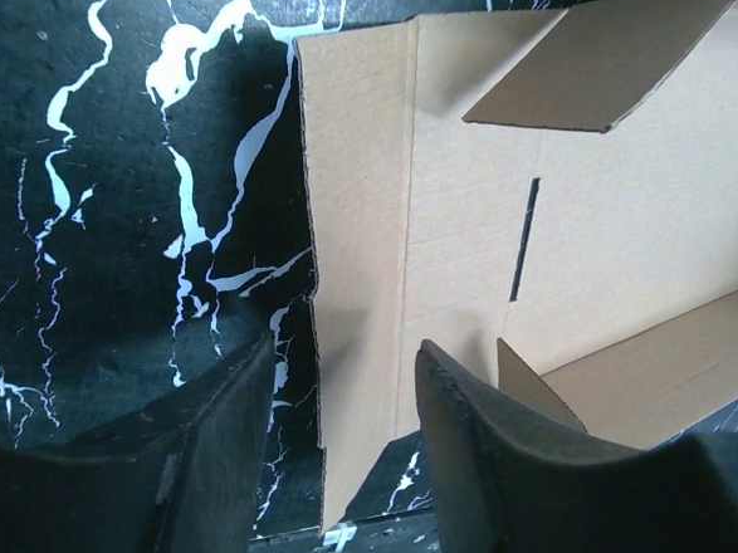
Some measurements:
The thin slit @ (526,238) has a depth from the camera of 21.5 cm.
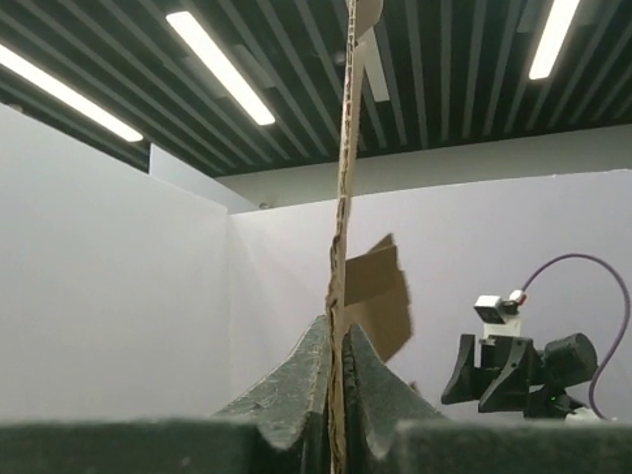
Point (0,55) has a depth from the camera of 261.1 cm.
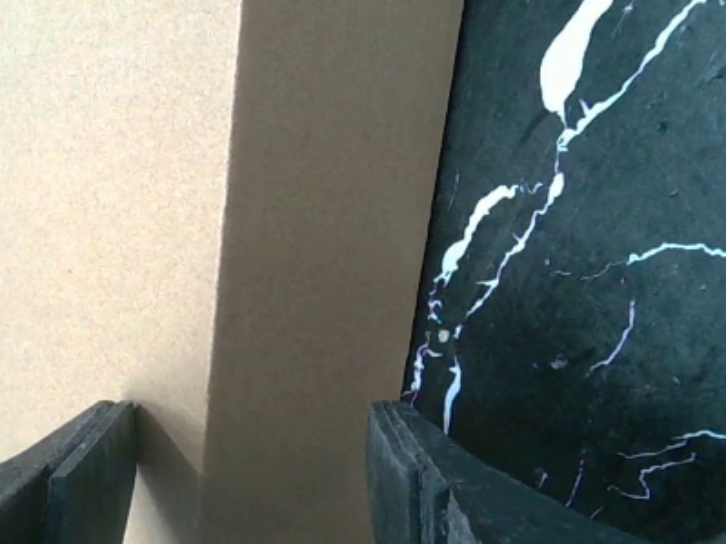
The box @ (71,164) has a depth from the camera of 15.0 cm.
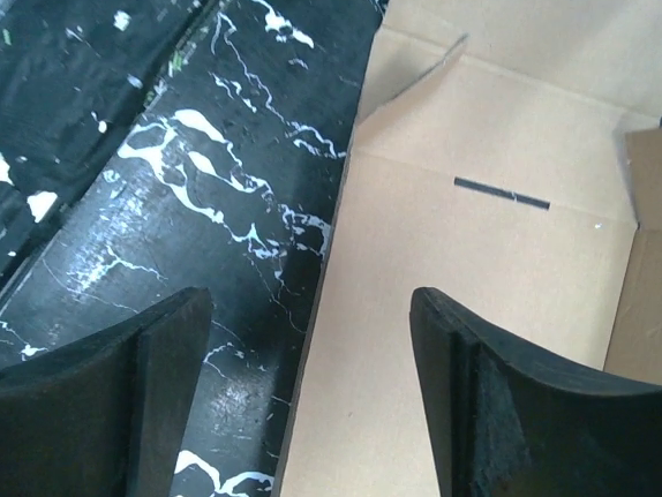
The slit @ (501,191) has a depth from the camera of 24.7 cm.
